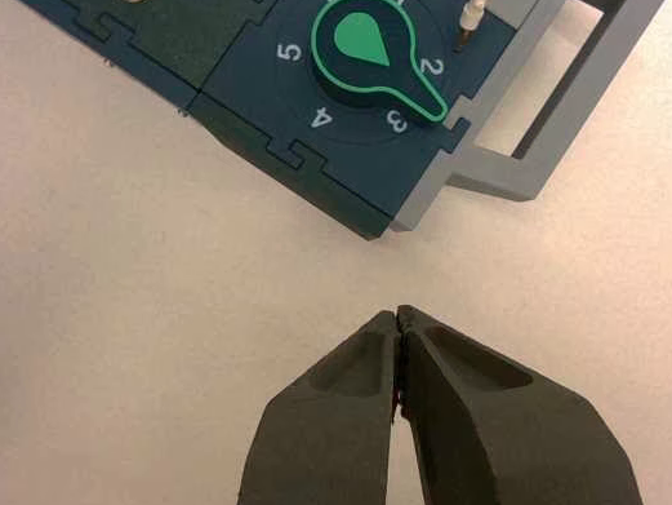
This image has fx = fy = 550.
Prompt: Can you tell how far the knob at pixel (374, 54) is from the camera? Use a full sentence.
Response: The knob at pixel (374, 54) sits 211mm from the camera.

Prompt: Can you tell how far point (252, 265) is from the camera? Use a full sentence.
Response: Point (252, 265) sits 322mm from the camera.

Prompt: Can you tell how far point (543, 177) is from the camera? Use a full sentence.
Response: Point (543, 177) sits 231mm from the camera.

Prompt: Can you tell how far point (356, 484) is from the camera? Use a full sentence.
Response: Point (356, 484) sits 71mm from the camera.

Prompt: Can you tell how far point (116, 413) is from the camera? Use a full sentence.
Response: Point (116, 413) sits 326mm from the camera.

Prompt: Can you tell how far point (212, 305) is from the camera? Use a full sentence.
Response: Point (212, 305) sits 323mm from the camera.

